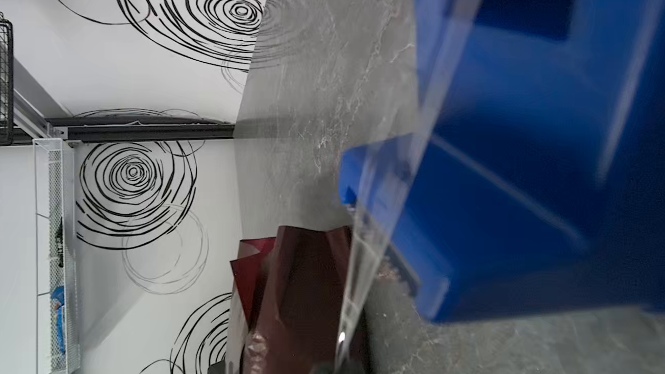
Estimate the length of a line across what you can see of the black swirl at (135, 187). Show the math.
True span ≈ 24.4 cm
Edges: (135, 142), (137, 247)
Span in the image = √((137 - 135)² + (247 - 142)²) = 105 px
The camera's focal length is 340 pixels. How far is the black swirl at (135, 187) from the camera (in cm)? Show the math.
Distance = focal length × true span / span in the image = 340 × 24.4 / 105 = 79.0 cm
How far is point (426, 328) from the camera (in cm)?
17.1
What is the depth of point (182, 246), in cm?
85.2
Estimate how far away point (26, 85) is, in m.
0.657
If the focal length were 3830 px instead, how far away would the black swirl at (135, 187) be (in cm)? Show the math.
Distance = focal length × true span / span in the image = 3830 × 24.4 / 105 = 890.0 cm
